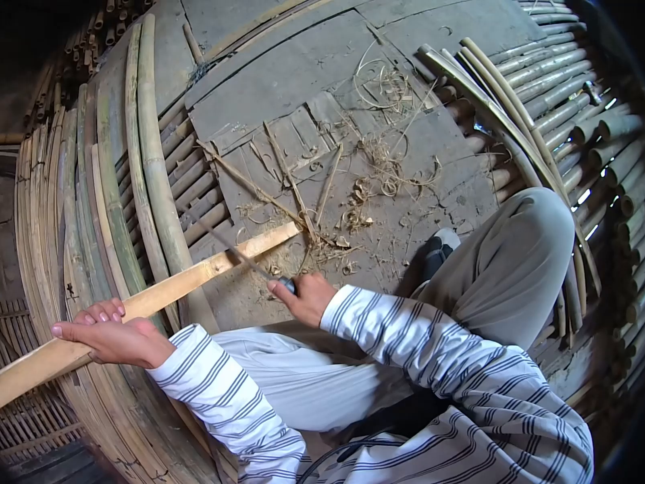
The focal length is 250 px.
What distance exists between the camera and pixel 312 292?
37.4cm

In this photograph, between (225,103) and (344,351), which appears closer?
(344,351)

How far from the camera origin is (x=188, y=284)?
336 millimetres

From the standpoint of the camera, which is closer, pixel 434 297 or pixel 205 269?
pixel 205 269

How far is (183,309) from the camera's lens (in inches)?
25.49

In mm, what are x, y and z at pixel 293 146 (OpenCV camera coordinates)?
(-77, -267, 659)

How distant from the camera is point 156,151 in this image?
706 mm

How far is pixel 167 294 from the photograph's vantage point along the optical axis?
0.301 m

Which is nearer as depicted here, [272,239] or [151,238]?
[272,239]

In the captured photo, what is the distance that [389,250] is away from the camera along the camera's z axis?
61.3 centimetres

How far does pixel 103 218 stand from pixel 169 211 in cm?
48.9

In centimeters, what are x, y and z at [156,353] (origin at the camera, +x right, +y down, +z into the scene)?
(-18.8, 13.1, 21.8)

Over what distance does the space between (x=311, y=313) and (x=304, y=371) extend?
0.096 meters

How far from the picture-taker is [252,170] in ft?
2.260

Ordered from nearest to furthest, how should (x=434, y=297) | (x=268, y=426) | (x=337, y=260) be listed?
(x=268, y=426) < (x=434, y=297) < (x=337, y=260)

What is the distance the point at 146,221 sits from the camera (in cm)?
69.3

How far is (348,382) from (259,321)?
1.455 feet

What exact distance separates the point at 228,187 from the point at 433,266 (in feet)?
2.024

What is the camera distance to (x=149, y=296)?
0.273 m

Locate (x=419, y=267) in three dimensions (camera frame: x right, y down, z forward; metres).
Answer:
(0.233, 0.061, 0.565)

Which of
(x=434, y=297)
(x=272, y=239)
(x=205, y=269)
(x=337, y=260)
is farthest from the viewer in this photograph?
(x=337, y=260)

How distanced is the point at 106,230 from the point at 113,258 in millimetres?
140

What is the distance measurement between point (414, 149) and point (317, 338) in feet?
1.625
